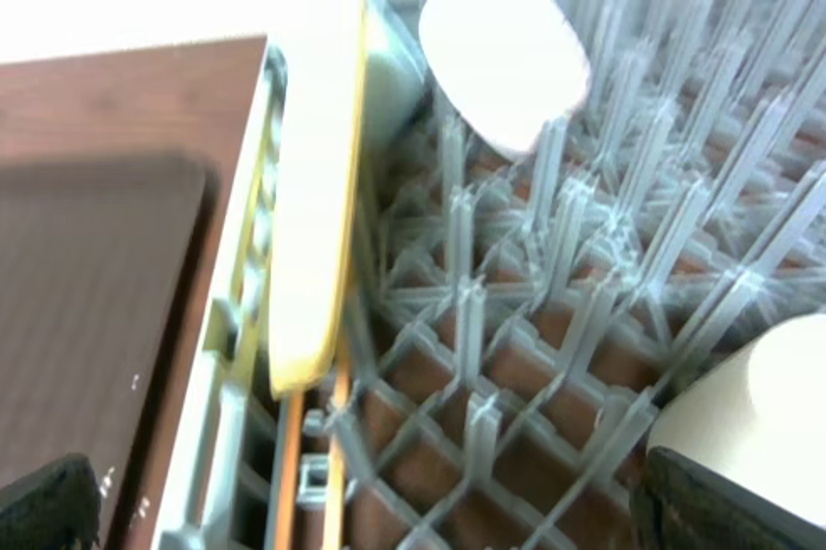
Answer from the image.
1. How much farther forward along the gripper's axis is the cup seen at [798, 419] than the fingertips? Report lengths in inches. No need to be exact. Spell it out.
three inches
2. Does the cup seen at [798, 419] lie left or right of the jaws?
right
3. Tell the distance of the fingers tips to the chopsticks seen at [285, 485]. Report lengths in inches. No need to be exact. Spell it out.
seven inches
